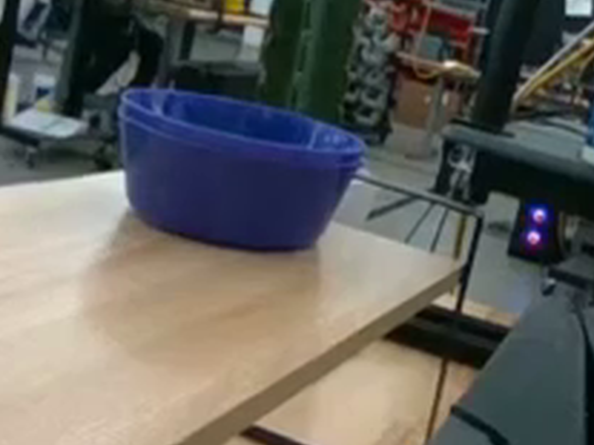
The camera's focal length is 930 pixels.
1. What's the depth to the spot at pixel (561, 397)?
7.7 cm.
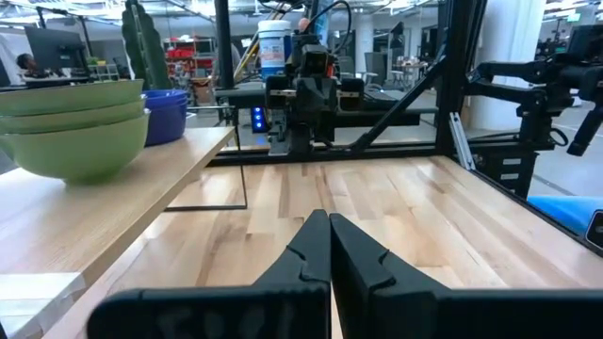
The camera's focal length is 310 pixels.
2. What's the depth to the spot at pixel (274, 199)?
56.2 cm.
